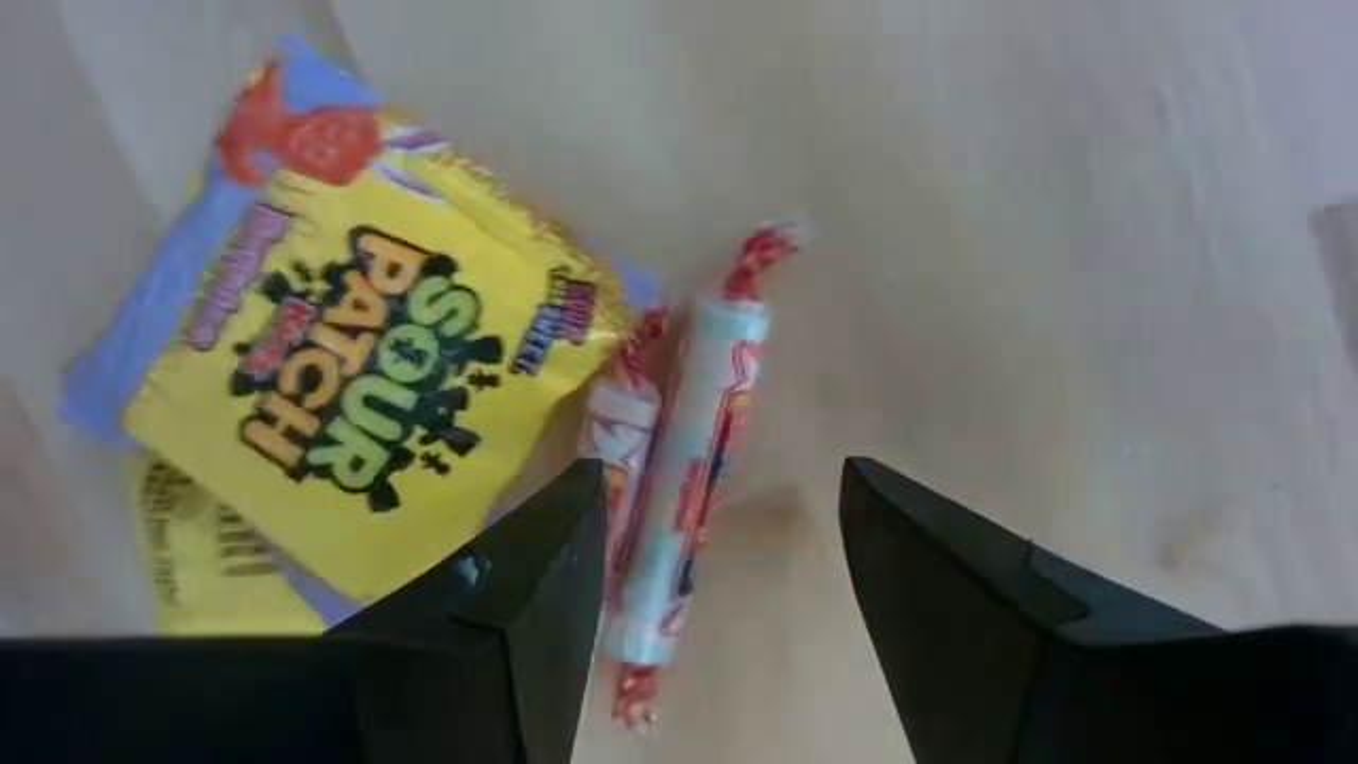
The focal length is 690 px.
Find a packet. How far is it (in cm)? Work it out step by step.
Pixel: (366, 321)
Edges: (176, 223), (521, 463)
Size in pixels = √((521 − 176)² + (463 − 223)²) = 420 px
Actual size ≈ 6.9 cm
Depth = focal length × actual size / size in pixels = 690 × 6.9 / 420 = 11.3 cm
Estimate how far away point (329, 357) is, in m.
0.103
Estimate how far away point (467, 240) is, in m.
0.107
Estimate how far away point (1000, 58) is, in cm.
10.5
